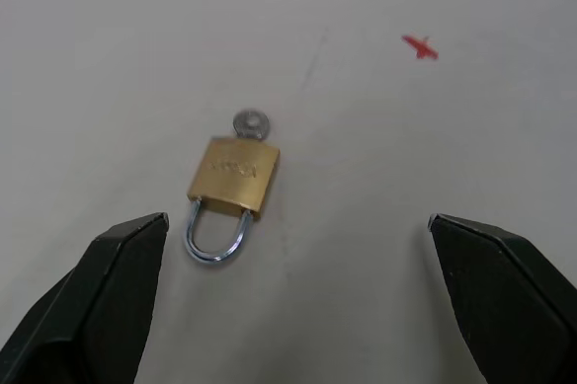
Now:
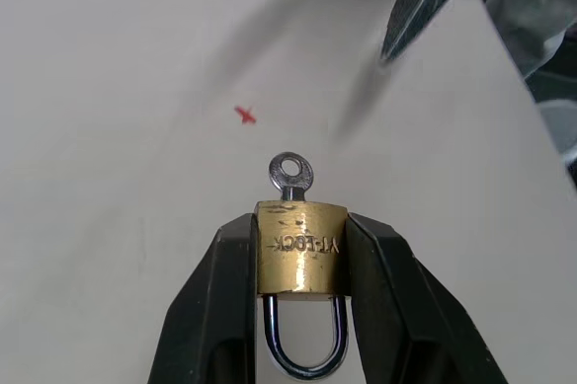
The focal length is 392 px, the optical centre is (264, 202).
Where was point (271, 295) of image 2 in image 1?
on the gripper
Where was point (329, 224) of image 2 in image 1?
moved
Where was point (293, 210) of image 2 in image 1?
moved
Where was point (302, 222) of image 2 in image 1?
moved
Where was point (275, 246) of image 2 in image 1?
moved
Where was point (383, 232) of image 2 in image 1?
on the gripper
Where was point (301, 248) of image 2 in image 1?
moved
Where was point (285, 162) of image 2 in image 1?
moved
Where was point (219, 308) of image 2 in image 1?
on the gripper
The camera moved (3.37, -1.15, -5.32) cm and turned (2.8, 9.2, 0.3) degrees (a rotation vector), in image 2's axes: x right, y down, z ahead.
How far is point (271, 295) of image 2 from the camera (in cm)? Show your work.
Same point in image 1: it moves with the camera, so can't triangulate
Depth by eye ≈ 9.3 cm
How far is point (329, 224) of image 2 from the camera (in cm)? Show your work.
Same point in image 1: it moved, so can't triangulate
Depth by eye ≈ 9.7 cm
